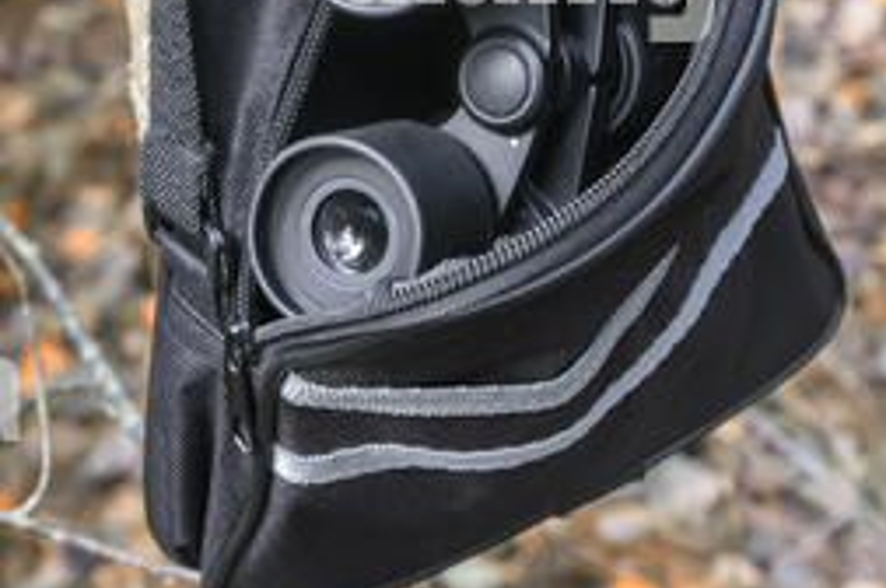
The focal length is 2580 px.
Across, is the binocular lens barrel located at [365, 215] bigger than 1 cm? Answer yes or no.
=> yes
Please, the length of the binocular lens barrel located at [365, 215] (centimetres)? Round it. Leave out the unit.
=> 6
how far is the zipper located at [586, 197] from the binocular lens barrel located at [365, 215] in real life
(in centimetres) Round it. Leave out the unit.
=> 6
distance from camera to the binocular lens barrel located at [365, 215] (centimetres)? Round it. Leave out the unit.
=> 62
